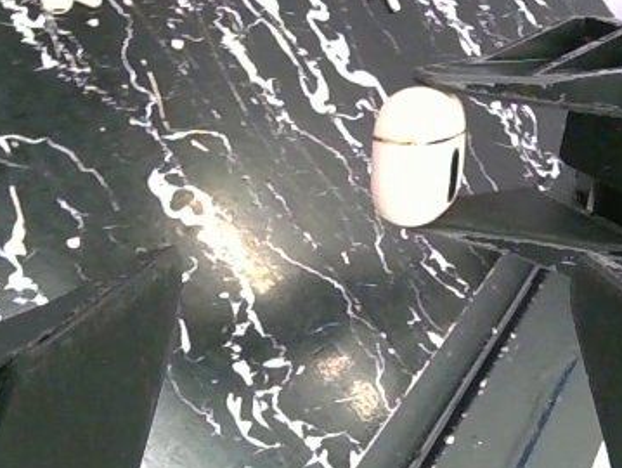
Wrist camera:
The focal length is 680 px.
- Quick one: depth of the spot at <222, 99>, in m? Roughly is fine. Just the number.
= 0.41
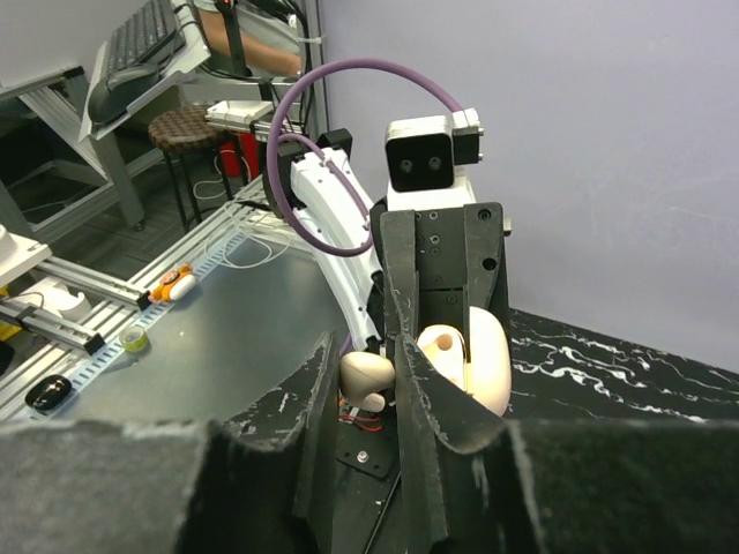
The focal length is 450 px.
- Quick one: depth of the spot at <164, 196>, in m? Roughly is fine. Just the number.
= 2.60
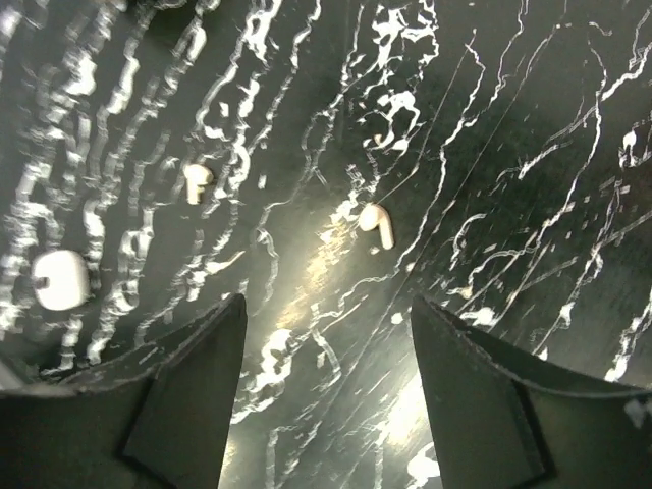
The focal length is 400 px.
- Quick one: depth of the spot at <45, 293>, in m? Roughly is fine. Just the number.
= 0.36
